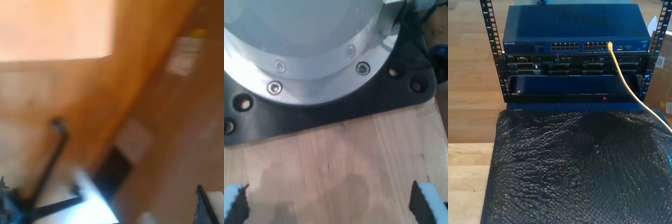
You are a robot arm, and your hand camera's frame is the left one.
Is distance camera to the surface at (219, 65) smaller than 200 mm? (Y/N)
N.
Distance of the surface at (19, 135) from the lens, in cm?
42.3 cm or so.
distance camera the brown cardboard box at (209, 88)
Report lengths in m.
Estimated at 0.405 m.
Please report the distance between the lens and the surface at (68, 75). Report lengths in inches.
Around 15.9 in.
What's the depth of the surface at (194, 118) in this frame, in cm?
The surface at (194, 118) sits about 41.9 cm away.
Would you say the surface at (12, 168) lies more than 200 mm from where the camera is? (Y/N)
Y.
